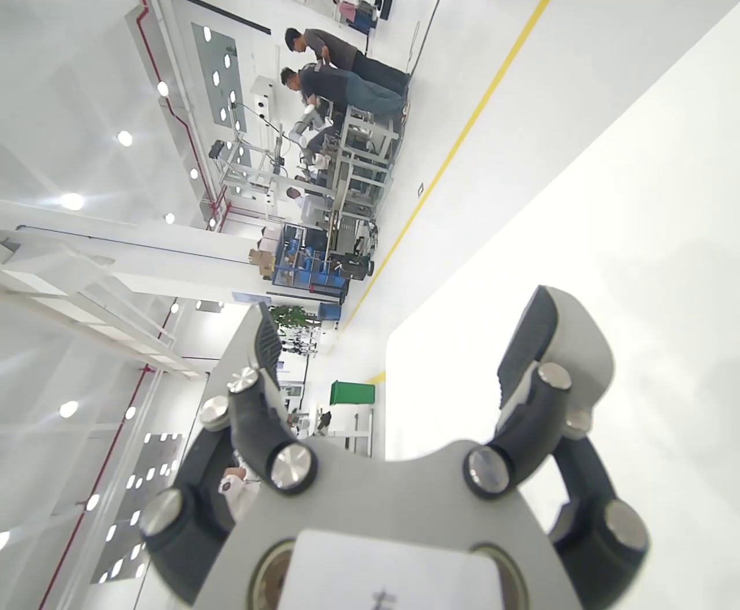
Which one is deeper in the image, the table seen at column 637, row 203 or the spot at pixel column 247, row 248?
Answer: spot at pixel column 247, row 248
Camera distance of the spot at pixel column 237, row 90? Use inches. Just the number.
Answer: 217.9
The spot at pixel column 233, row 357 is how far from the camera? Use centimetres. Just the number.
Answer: 9.0
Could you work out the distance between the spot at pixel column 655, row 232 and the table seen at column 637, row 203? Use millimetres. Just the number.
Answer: 34
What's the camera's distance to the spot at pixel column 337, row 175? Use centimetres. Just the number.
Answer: 405.0
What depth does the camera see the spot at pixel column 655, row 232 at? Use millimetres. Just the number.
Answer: 219
